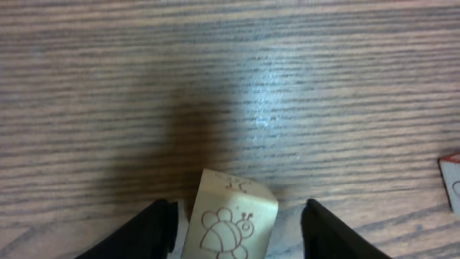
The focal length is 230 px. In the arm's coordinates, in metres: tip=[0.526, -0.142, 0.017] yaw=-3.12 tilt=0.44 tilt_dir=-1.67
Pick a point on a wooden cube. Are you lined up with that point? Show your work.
Wooden cube: pixel (235, 208)
Going straight down, the gripper lands at: (228, 212)
Error right in the picture ≈ 0.002 m
Error up in the picture ≈ 0.007 m
Picture right, in the arm's axes = (cos(yaw), sin(yaw)) = (cos(-3.12), sin(-3.12)) = (-1.000, -0.022)
Picture up, in the arm's axes = (-sin(yaw), cos(yaw)) = (0.022, -1.000)
Move = error right × picture right + error up × picture up = 0.002 × (-1.000, -0.022) + 0.007 × (0.022, -1.000) = (-0.002, -0.007) m
New position = tip + move = (0.526, -0.142) + (-0.002, -0.007) = (0.524, -0.149) m
Length of the move = √((-0.002)² + (-0.007)²) = 0.007 m
Lined up (within 0.02 m)? 0.007 < 0.02, so yes
